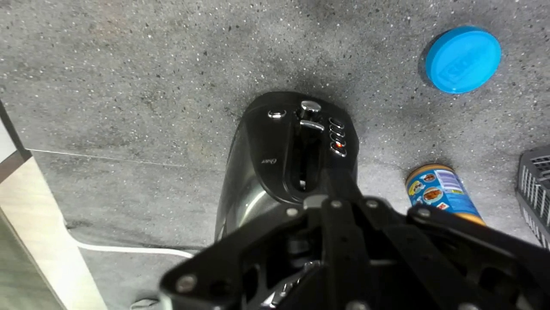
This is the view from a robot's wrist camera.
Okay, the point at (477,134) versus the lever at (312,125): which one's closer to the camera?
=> the lever at (312,125)
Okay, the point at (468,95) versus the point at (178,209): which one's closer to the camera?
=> the point at (468,95)
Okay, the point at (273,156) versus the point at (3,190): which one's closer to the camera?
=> the point at (273,156)
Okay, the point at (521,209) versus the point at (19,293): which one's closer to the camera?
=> the point at (521,209)
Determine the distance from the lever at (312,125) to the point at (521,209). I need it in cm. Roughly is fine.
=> 39cm
